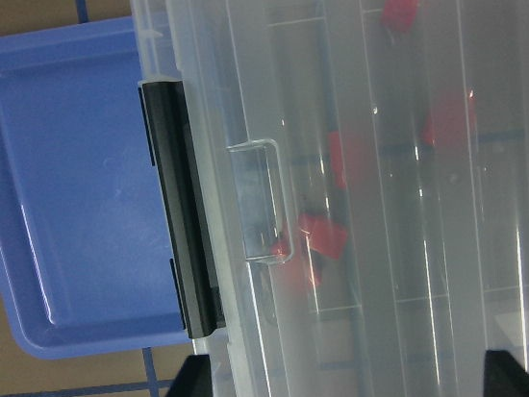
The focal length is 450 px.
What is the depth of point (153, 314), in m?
0.48
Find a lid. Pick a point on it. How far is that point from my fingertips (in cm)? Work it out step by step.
Where the fingertips would meet: pixel (344, 361), depth ≈ 16.0 cm
Lid: pixel (87, 282), depth ≈ 47.9 cm
Forward = object depth - fingertip depth = 47.9 - 16.0 = 31.9 cm
Right of the fingertips ≈ -25.2 cm
Down from the fingertips ≈ 2.9 cm
Total distance = √(forward² + right² + down²) = √(31.9² + (-25.2)² + 2.9²) = 40.8 cm
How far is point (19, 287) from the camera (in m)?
0.46
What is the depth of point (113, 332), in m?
0.48
